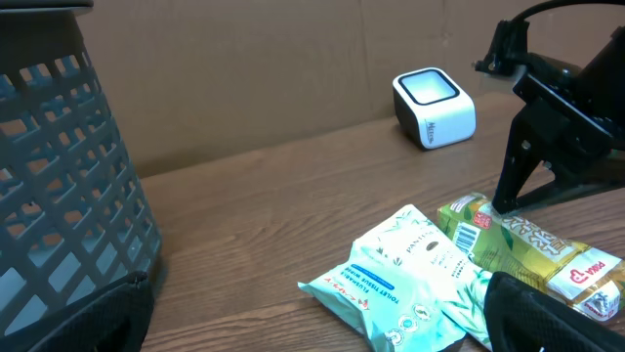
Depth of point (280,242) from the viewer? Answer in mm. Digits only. 372
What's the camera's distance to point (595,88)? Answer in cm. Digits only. 18.2
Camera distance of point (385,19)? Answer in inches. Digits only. 21.5
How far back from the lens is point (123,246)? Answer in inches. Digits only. 10.9
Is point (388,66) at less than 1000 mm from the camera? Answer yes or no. yes
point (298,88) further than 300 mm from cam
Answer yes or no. yes
